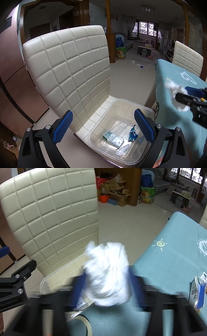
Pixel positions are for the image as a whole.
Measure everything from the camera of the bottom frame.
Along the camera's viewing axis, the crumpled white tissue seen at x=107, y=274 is 11.2 cm out.
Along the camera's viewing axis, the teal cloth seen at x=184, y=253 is 22.4 cm out.
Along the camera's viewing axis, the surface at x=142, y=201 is 216.9 cm out.
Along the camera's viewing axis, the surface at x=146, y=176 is 186.7 cm out.
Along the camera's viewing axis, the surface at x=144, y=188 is 195.9 cm out.
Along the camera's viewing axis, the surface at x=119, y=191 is 187.7 cm out.
